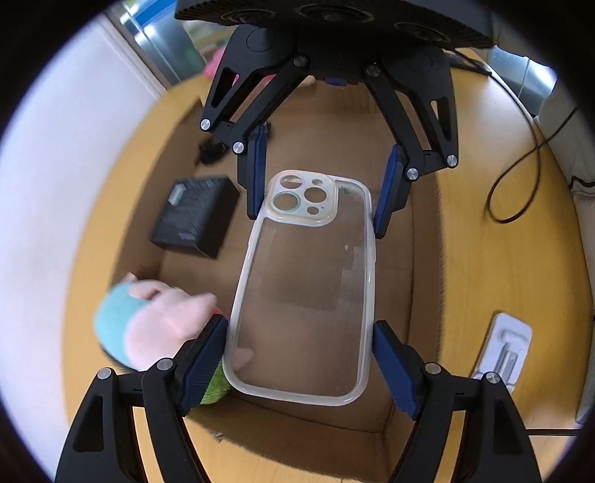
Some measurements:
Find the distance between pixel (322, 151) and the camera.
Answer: Looks like 0.292 m.
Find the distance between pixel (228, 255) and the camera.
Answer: Looks like 0.276 m.
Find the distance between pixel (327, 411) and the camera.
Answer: Looks like 0.191 m.
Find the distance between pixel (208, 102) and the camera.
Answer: Looks like 0.117 m.
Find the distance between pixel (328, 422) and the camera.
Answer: Looks like 0.186 m.
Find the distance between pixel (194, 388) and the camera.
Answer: Looks like 0.069 m.
